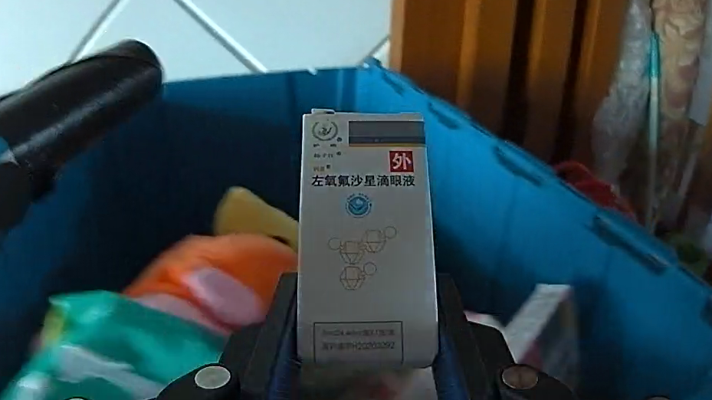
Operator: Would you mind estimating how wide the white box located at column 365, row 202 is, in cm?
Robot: Close to 3.0 cm.
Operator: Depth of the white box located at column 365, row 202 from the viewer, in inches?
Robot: It's roughly 4.2 in from the lens.
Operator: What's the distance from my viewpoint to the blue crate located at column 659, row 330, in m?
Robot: Estimated at 0.226 m.
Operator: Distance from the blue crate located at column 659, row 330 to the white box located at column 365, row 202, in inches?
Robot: Roughly 9.0 in.
